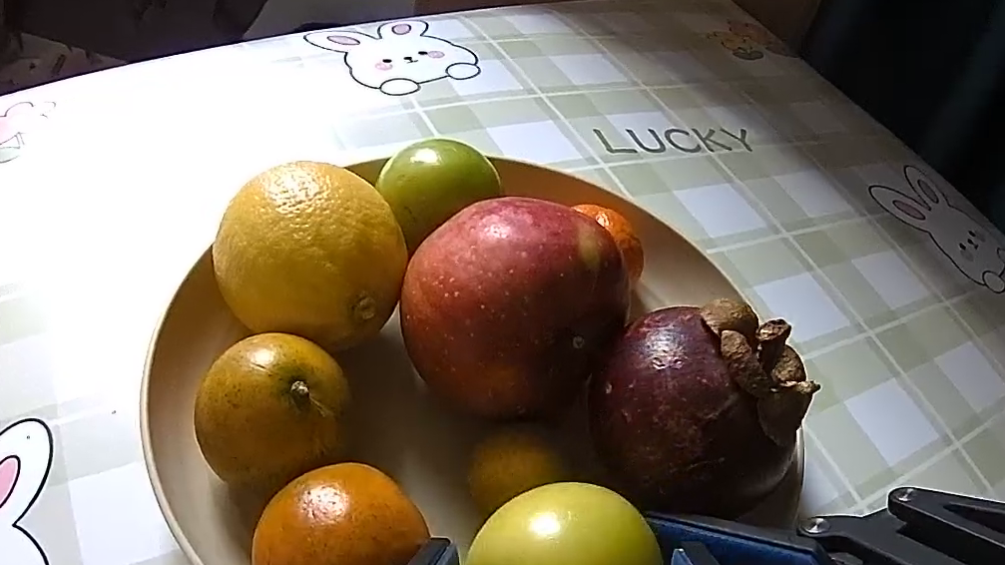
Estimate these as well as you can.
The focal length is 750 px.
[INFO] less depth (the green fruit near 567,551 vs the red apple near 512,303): green fruit
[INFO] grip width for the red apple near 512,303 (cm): 5.7
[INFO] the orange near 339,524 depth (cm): 15.6
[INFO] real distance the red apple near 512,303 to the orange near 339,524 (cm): 6.8
